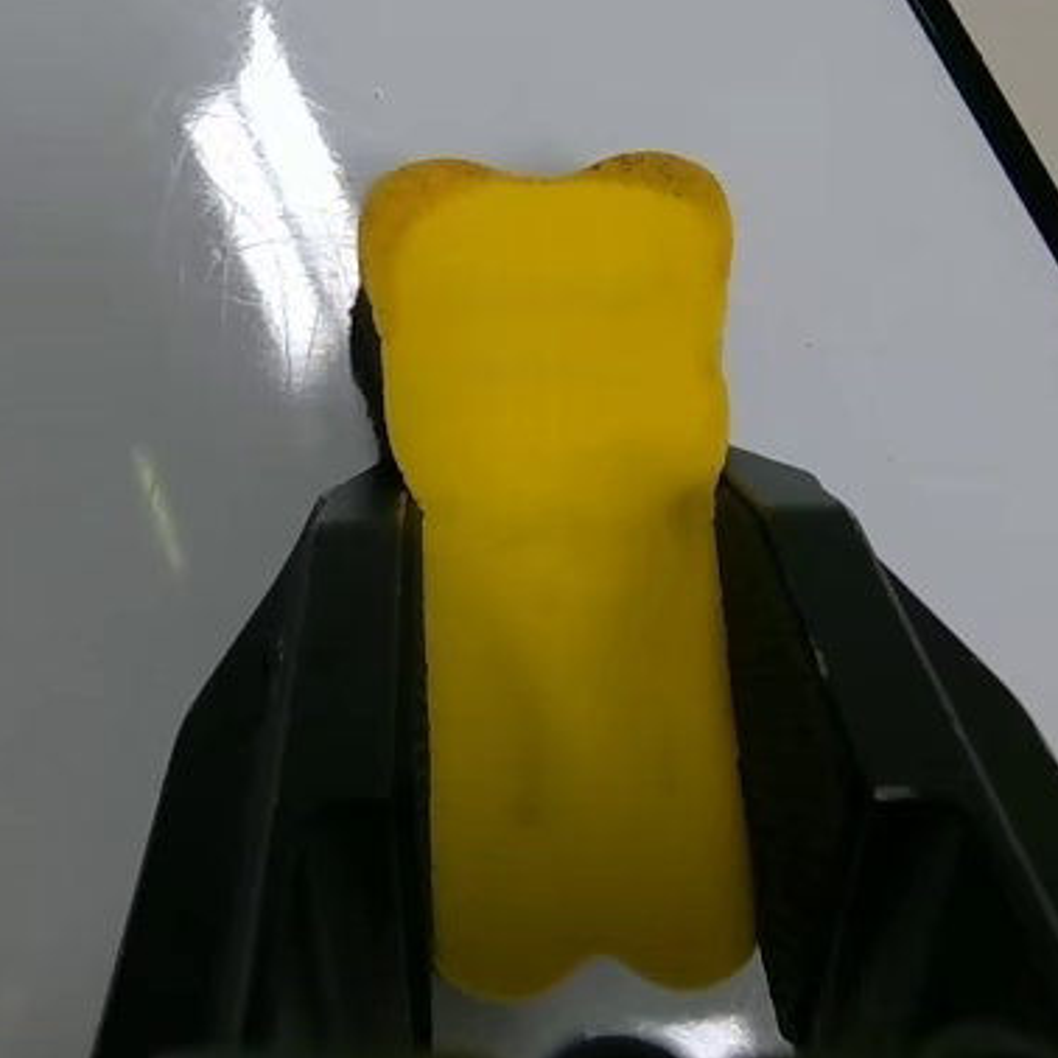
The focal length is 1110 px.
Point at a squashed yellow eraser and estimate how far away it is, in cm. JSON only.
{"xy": [547, 309], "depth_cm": 9.1}
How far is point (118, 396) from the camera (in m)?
0.113
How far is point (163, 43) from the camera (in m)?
0.120
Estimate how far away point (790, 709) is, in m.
0.072
